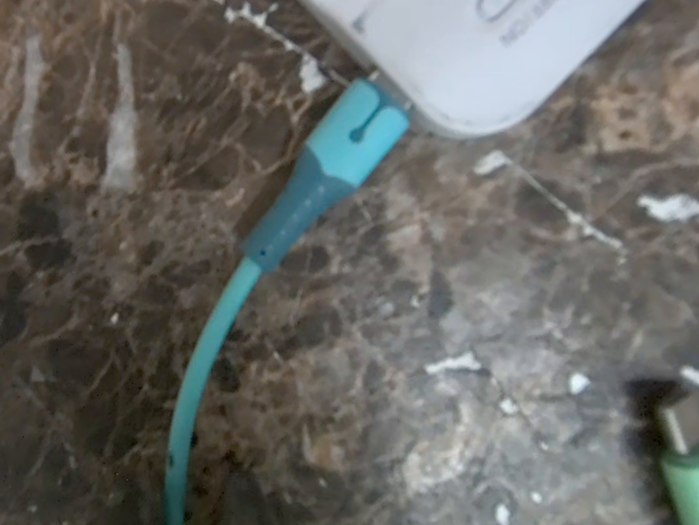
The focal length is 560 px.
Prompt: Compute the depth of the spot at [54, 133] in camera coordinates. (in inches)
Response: 3.4

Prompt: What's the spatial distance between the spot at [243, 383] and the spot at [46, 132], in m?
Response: 0.053

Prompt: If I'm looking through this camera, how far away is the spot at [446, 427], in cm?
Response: 10.6

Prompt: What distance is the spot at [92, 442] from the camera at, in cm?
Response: 9.5

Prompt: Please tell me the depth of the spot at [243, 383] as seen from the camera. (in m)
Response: 0.099

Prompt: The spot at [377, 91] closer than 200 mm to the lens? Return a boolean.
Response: true

